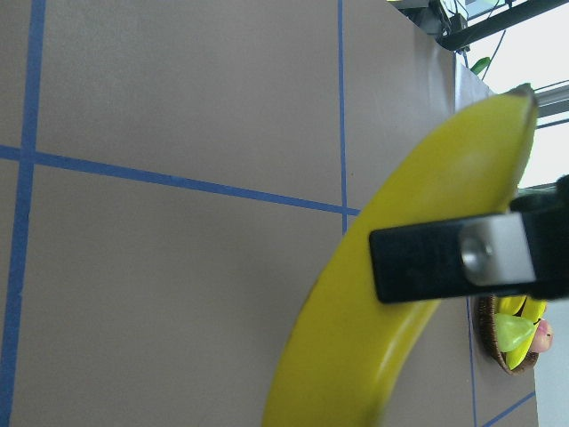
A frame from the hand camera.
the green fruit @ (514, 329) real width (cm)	7.4
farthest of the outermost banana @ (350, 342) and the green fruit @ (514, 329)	green fruit
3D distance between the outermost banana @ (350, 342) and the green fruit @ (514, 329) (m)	0.870
